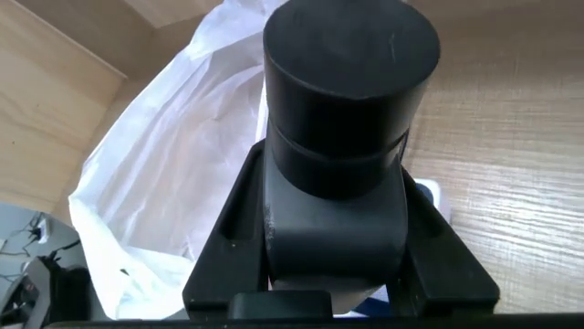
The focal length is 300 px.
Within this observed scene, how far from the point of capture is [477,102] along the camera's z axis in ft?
0.96

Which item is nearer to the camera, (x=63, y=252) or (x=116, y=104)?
(x=116, y=104)

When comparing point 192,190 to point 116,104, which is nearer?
point 192,190

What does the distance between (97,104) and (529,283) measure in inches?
30.29

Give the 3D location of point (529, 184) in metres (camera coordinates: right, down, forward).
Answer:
(0.198, 0.017, 0.246)

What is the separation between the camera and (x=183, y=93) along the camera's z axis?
0.38m

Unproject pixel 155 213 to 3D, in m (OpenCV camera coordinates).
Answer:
(-0.174, 0.065, 0.384)

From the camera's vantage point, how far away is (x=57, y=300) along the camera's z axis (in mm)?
1393

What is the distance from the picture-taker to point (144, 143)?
0.37 meters

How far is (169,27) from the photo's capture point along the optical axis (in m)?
0.68

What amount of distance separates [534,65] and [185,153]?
0.41 meters

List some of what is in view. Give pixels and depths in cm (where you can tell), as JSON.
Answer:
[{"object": "scanner", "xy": [429, 194]}, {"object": "bag", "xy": [164, 174], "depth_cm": 39.9}]

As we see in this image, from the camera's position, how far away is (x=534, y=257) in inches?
8.86

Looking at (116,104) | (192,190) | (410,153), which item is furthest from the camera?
(116,104)

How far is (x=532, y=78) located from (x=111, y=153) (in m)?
0.45

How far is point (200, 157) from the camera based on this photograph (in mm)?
416

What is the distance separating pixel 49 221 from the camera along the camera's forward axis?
6.606 feet

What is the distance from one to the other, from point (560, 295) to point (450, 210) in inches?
3.49
